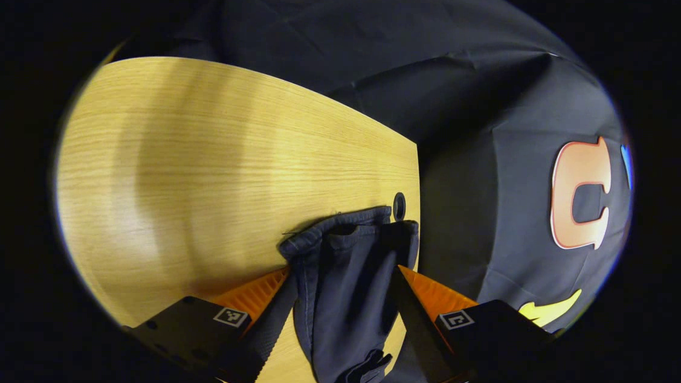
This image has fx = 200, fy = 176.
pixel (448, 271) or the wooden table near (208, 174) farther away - pixel (448, 271)
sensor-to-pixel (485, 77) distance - 26.8 cm
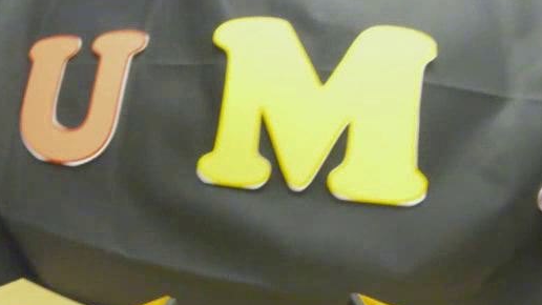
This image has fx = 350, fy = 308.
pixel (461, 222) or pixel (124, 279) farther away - pixel (124, 279)
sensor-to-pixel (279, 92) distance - 57.4 cm
